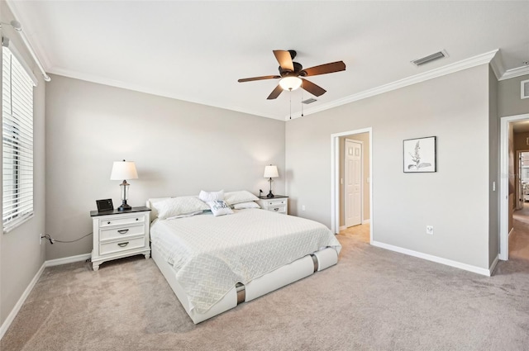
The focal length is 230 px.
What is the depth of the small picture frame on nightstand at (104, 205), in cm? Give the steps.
Edge pixels: (96, 206), (113, 204)
Actual size ≈ 23.2 cm
Size in the image = sqrt((113 - 96)^2 + (206 - 204)^2) = 17 px
Depth = focal length * actual size / size in the image = 230 * 23.2 / 17 = 313.9 cm
